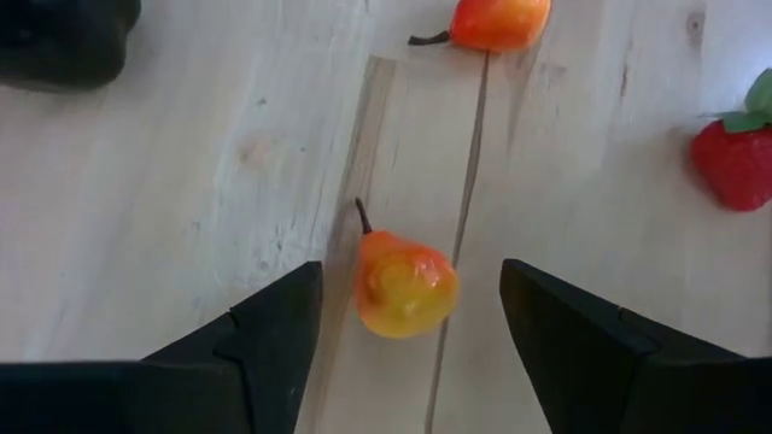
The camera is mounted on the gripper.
Q1. Tell me the horizontal and vertical moves to align the end effector with the red strawberry at (x=732, y=162). Use a full sentence.
A1. You point straight at the red strawberry at (x=732, y=162) after moving 11.0 centimetres right and 2.6 centimetres up.

Q2. Vertical offset of the small orange fruit at (x=404, y=286) w.r.t. gripper axis, gripper frame. Use a full sentence.
A2. In the gripper frame, the vertical correction needed to align with the small orange fruit at (x=404, y=286) is 0.2 centimetres down.

Q3. I need to line up with the small orange fruit at (x=404, y=286). How far sideways? Use a full sentence.
A3. The arm's lateral step to align the jaws with the small orange fruit at (x=404, y=286) is 0.5 centimetres left.

Q4. How far forward along the approach axis does the red strawberry at (x=732, y=162) sit relative to the gripper's fingertips? Use a full sentence.
A4. Looking down the gripper's axis, the fingertips are behind the red strawberry at (x=732, y=162) by 3.6 centimetres.

